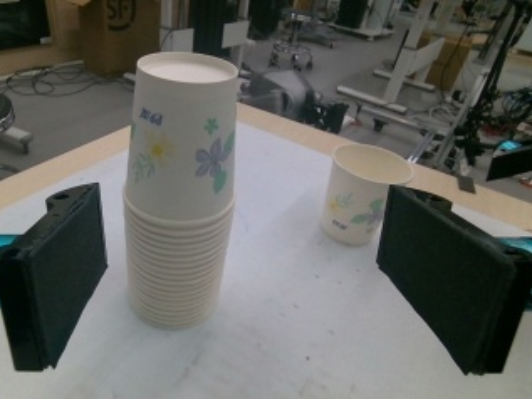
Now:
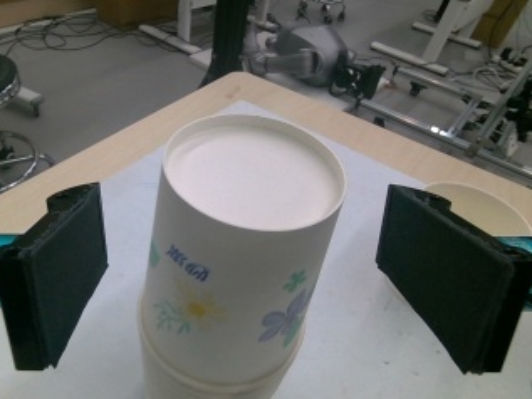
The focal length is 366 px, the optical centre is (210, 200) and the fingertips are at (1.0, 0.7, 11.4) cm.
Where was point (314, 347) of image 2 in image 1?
[261, 267]
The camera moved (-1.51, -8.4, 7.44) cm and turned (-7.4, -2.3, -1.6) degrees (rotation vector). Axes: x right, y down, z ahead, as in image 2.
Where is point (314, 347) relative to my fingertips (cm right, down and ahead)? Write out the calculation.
Same point in image 1: (261, 267)
Lens distortion: small
Without the rotation = (261, 267) rotated by (7.4, 2.3, 1.6) degrees = (274, 221)
Shift in y = 221 - 347 = -126 px
Pixels from centre = 221 - 200 = 21 px
Depth = (focal length * move down - pixels from centre * move ahead) / shift = (366 * (-8.4) - 21 * 7.44) / (-126) = (-3074.4 - 156.24) / (-126) = -3230.64 / (-126) = 25.6 cm
Right of the camera ~ 7.4 cm
Down from the camera ~ 10.4 cm
Offset = (right, down, depth) - fingertips = (7.4, 10.4, 25.6) - (1.0, 0.7, 11.4) = (6.4, 9.7, 14.2) cm
Between the fingers? no
